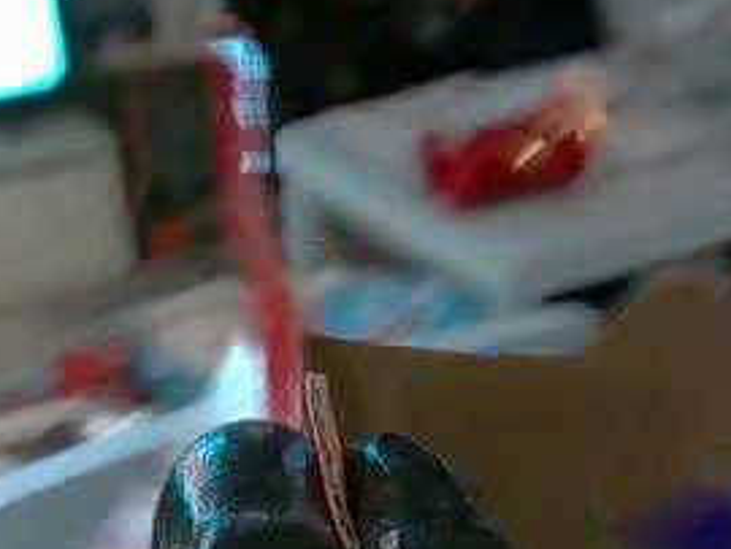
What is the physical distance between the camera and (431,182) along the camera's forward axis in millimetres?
1182

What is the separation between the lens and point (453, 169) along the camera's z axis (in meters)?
1.13

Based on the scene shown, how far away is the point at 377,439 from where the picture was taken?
9.7 centimetres

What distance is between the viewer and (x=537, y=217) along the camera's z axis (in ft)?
3.71

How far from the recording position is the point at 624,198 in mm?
1164

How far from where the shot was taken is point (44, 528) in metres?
0.48
